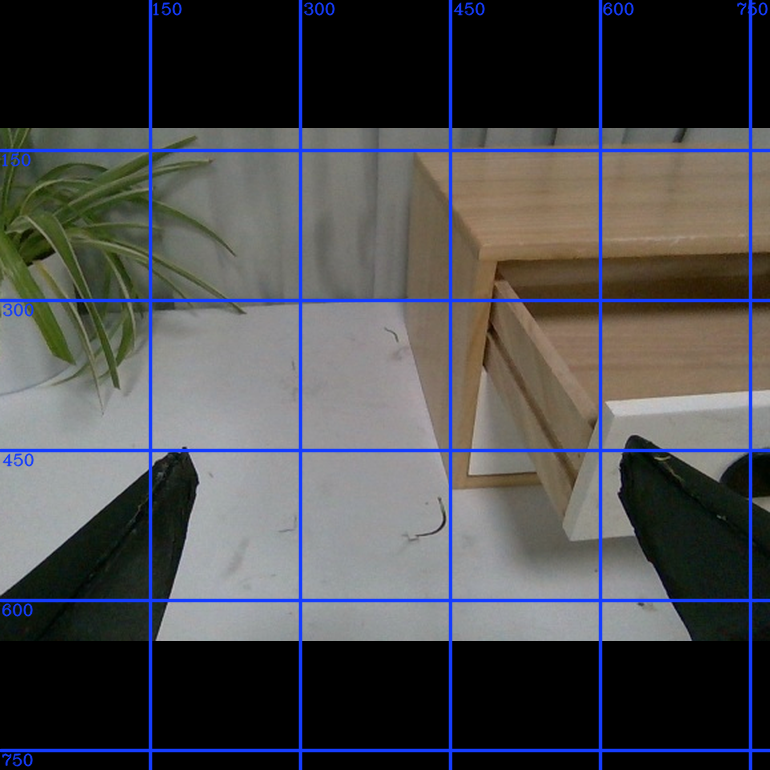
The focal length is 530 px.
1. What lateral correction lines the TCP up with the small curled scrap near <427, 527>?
5.3 centimetres right.
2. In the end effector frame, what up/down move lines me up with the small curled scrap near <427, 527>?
25.3 centimetres down.
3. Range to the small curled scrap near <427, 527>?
About 39.2 centimetres.
